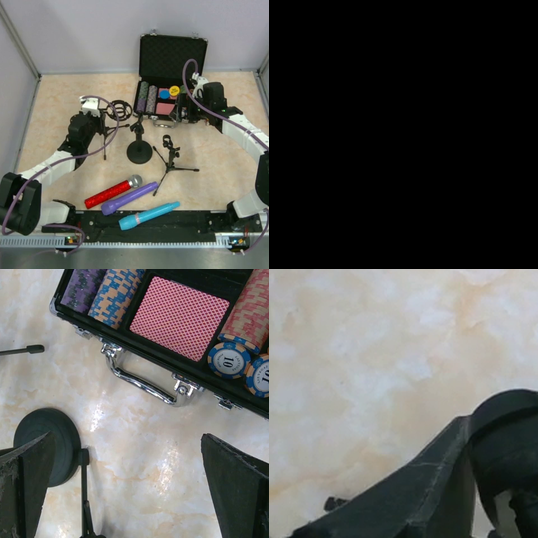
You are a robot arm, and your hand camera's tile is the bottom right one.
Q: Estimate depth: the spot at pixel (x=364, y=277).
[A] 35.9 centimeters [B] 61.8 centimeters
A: A
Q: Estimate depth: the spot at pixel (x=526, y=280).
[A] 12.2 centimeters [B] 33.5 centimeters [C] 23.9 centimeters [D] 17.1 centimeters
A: B
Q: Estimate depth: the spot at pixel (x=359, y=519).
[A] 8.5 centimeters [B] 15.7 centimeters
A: A
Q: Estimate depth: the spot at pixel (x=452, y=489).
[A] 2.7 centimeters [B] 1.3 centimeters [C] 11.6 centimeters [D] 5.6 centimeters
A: C
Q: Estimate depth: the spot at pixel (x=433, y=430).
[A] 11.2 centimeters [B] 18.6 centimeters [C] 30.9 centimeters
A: C
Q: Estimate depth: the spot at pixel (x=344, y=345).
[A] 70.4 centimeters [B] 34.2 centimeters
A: B
